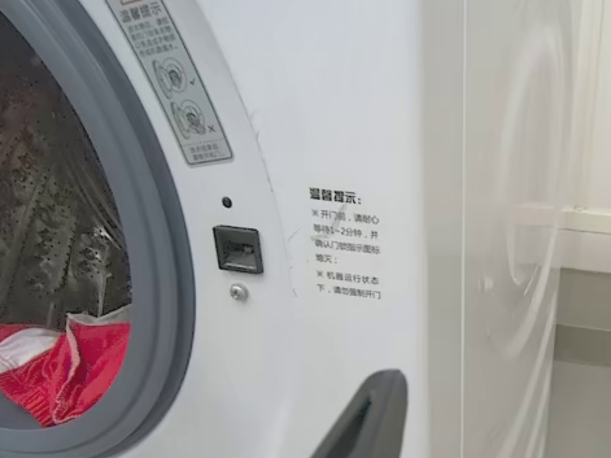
Is pixel (462,27) at a shallower depth than pixel (253,408)?
a) Yes b) No
Answer: a
Report the point-to-point distance between pixel (253,408) and pixel (4,68).
a) 48.0 cm b) 31.7 cm
Answer: a
how much deeper in the frame is pixel (567,362) than pixel (262,158)
a) 33.0 cm b) 69.1 cm
Answer: b
What's the camera's distance to pixel (293,206)?
a) 13.6 cm b) 26.9 cm
Answer: b
How far does pixel (567,362) sit from pixel (462,27)?
a) 84.2 cm b) 138.5 cm
Answer: a
Tell me how far into the scene pixel (4,68) sits, measured from the camera.
a) 113.1 cm b) 68.6 cm
Answer: b
Need depth of pixel (126,418) from the camera.
a) 82.3 cm b) 18.1 cm c) 175.5 cm d) 38.6 cm
Answer: d
